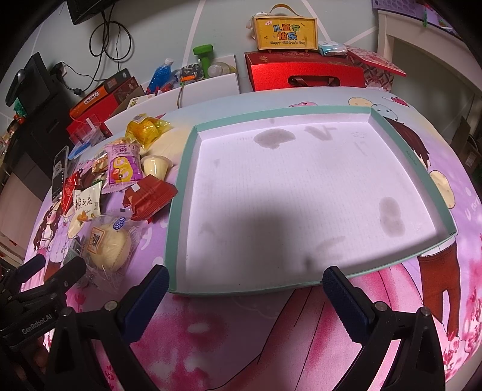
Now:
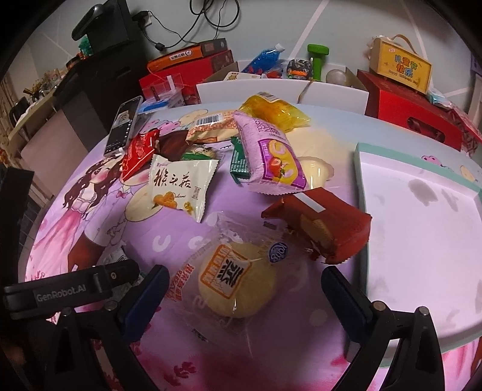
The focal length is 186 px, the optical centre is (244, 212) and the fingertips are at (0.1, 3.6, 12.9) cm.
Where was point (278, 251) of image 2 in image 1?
[118, 222]
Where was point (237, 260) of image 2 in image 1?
[98, 232]
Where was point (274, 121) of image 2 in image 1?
[142, 136]
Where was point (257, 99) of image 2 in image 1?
[131, 124]
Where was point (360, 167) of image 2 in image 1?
[195, 145]
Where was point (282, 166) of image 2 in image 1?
[120, 172]
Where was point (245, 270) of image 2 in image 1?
[101, 236]
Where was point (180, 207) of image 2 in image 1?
[90, 218]
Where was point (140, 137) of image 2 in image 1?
[67, 180]
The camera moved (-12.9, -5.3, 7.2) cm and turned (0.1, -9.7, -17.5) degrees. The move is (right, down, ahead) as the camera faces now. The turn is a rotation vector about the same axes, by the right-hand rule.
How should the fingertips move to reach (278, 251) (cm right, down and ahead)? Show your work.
In image 1: (118, 222)
Lens distortion: too large to triangulate
Estimated depth ≈ 12.3 cm
Right of the camera = (x − centre x) × depth / focal length = (278 − 244) × 12.3 / 186 = 2.2 cm
Down from the camera = (y − centre y) × depth / focal length = (251 − 212) × 12.3 / 186 = 2.6 cm
From the fingertips = (right, down, depth) − fingertips = (2.2, 2.6, 12.3) − (0.1, 3.6, 12.9) = (2.1, -1.0, -0.6) cm
Is that point where the fingertips would close? maybe
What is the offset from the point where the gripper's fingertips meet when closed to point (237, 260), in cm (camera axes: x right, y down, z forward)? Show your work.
In image 1: (98, 232)
Lens distortion: too large to triangulate
Estimated depth ≈ 11.3 cm
Right of the camera = (x − centre x) × depth / focal length = (237 − 244) × 11.3 / 186 = -0.4 cm
Down from the camera = (y − centre y) × depth / focal length = (260 − 212) × 11.3 / 186 = 2.9 cm
From the fingertips = (right, down, depth) − fingertips = (-0.4, 2.9, 11.3) − (0.1, 3.6, 12.9) = (-0.5, -0.7, -1.6) cm
Is that point where the fingertips would close? maybe
